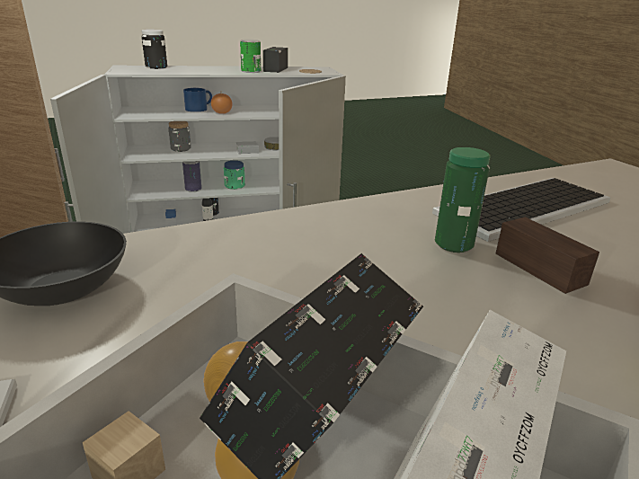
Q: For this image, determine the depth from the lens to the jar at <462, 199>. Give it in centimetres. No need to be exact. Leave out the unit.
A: 72
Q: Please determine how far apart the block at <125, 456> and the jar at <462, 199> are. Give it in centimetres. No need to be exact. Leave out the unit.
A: 55
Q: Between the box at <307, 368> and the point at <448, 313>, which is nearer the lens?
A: box at <307, 368>
